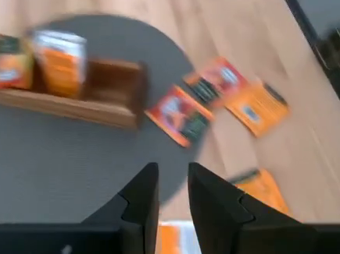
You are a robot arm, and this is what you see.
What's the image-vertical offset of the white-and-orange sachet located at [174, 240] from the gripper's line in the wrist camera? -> down 0.172 m
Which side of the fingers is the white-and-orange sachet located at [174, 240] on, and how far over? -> right 0.017 m
